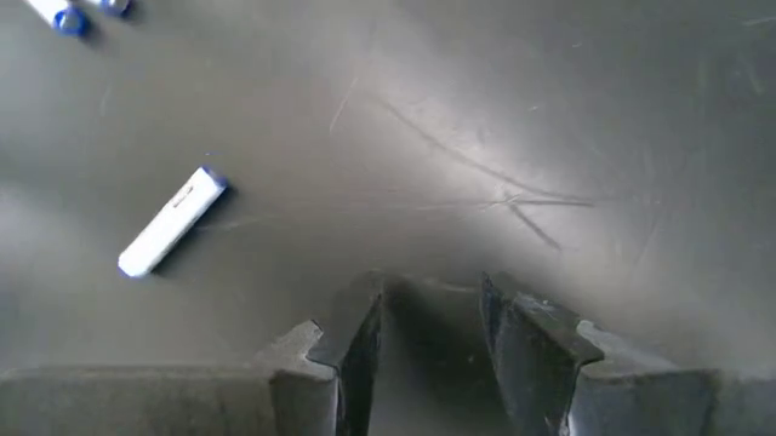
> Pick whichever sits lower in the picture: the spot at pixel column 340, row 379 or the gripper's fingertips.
In the picture, the spot at pixel column 340, row 379 appears lower than the gripper's fingertips.
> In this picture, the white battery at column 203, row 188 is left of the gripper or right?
Horizontally, the white battery at column 203, row 188 is offset from the gripper to the left.
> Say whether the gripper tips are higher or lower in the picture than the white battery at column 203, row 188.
The gripper tips are lower in the picture.
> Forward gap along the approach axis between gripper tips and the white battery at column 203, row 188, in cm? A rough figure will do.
Projected onto the approach axis, the distance from the fingertips to the white battery at column 203, row 188 comes to 3 cm.
